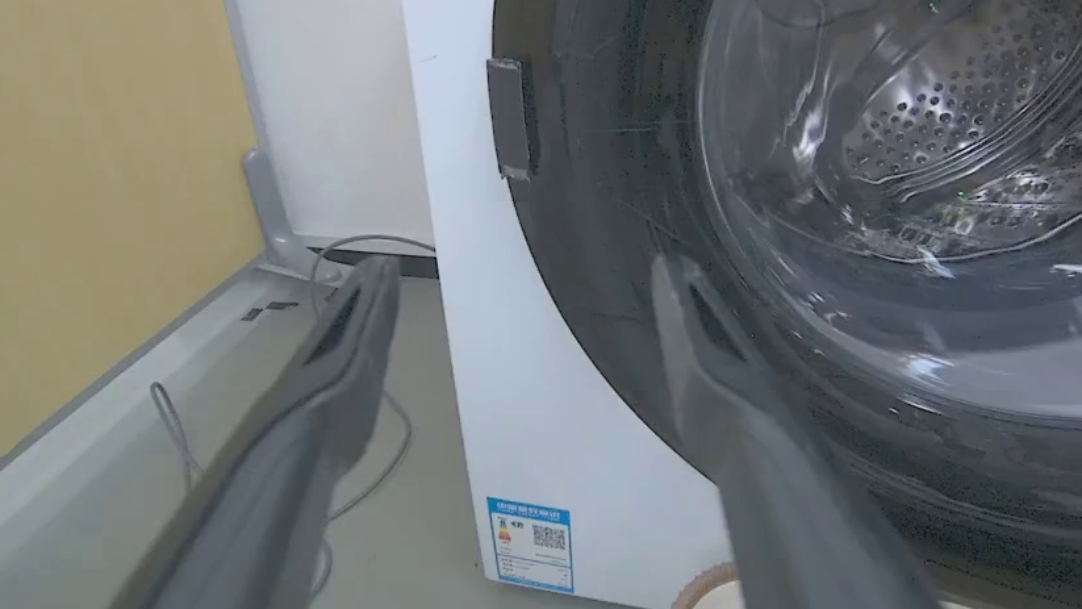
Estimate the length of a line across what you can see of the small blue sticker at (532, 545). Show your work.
Real size ≈ 6.9 cm
Opposite edges: (493, 545), (571, 545)
Size in the image = 571 - 493 = 78 px
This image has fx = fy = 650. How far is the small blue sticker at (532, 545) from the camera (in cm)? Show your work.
Distance = focal length × real size / size in the image = 650 × 6.9 / 78 = 57.5 cm
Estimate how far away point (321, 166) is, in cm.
106.6
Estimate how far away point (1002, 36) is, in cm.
32.8
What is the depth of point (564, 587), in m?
0.558
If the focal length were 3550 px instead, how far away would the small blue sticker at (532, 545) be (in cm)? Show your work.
Distance = focal length × real size / size in the image = 3550 × 6.9 / 78 = 314.0 cm
